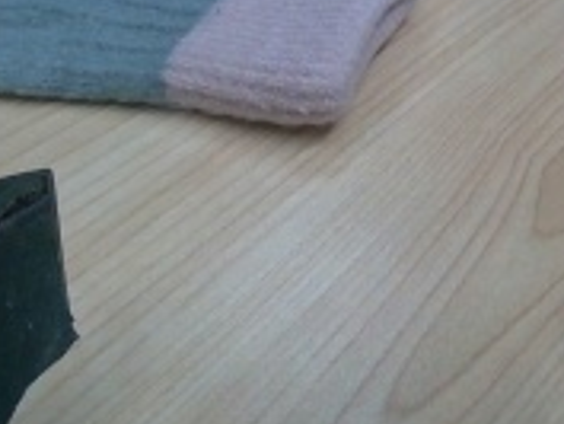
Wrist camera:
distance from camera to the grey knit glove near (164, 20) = 0.211 meters
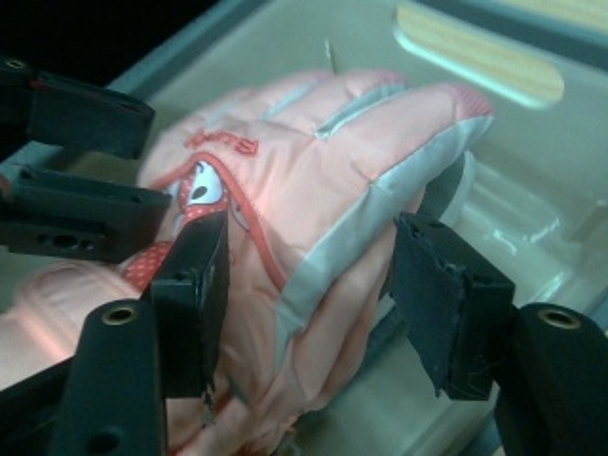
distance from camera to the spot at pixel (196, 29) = 0.196 meters
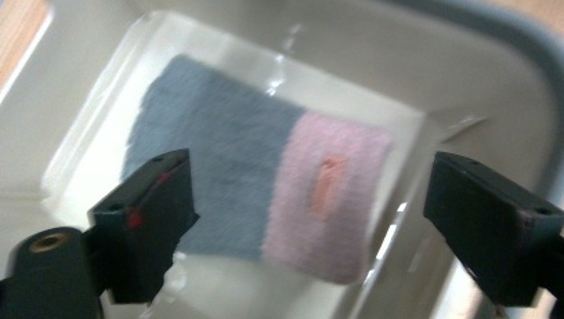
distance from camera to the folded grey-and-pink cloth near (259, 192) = 0.165 meters
